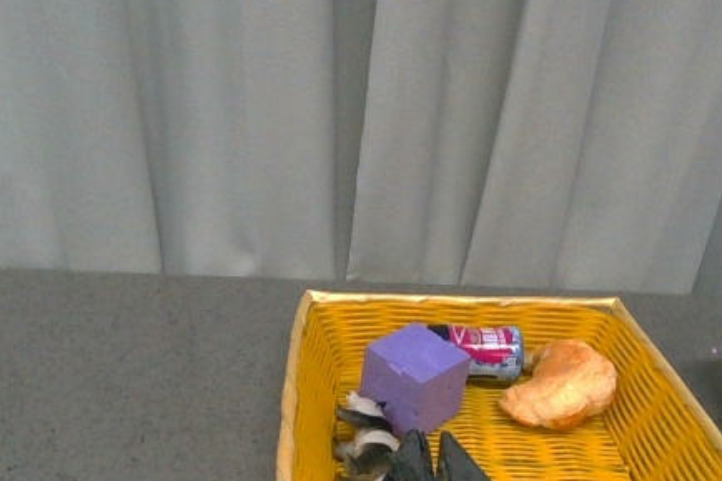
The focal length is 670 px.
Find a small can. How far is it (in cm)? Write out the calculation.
Pixel: (494, 347)
Edge pixels: (474, 377), (476, 327)
Apparent size = sqrt((476 - 474)^2 + (377 - 327)^2) = 50 px
Real size ≈ 4.1 cm
Distance from the camera = focal length * real size / apparent size = 670 * 4.1 / 50 = 54.9 cm
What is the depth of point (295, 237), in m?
0.68
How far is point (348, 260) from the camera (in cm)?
70.6
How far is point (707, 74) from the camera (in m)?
0.61
